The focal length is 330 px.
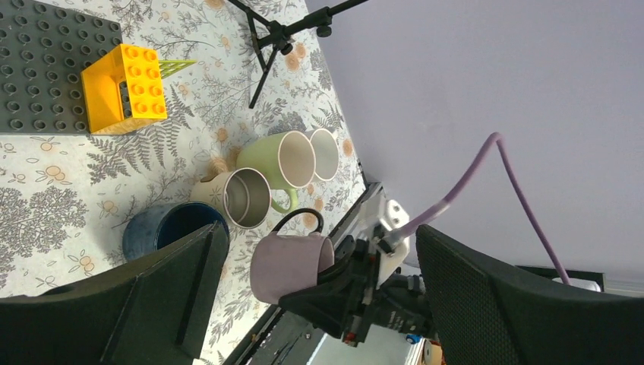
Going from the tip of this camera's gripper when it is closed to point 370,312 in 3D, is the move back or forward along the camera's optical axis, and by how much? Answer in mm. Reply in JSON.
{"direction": "forward", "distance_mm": 157}

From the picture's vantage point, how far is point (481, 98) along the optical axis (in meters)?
0.66

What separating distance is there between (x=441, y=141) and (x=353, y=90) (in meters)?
0.24

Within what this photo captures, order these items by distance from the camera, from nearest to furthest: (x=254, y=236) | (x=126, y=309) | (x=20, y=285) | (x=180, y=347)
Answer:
(x=126, y=309) < (x=180, y=347) < (x=20, y=285) < (x=254, y=236)

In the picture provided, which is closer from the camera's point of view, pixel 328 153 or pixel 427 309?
pixel 427 309

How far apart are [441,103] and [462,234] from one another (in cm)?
35.8

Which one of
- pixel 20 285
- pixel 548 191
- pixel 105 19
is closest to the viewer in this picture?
pixel 20 285

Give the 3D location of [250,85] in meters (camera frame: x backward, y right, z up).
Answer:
(-0.535, -0.120, 0.165)

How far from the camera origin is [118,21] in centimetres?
37.7

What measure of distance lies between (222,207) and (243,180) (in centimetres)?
7.6

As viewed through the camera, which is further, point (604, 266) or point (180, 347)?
point (604, 266)

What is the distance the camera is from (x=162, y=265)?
3.67 inches

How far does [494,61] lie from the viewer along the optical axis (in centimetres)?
61.7

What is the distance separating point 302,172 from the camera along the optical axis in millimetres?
491

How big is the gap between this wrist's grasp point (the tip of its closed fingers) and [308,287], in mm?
233

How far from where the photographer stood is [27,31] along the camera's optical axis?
0.30m

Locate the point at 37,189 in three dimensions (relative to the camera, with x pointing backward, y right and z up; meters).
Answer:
(-0.308, -0.273, -0.004)

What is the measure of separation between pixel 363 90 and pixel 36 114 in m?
0.62

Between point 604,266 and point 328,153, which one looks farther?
point 604,266

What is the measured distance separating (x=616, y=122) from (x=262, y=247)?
650mm

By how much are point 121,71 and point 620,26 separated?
0.70 m

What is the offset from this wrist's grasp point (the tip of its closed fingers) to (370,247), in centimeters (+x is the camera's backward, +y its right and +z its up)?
(-17.9, 5.0, -4.3)

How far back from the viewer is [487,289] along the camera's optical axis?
0.271 feet

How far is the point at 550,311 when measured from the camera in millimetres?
59

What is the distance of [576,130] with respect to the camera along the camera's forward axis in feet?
2.01

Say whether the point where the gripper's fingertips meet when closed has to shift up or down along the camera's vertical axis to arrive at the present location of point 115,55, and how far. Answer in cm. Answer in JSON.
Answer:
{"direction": "up", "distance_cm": 13.4}

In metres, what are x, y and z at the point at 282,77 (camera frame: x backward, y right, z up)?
(-0.603, -0.075, 0.200)
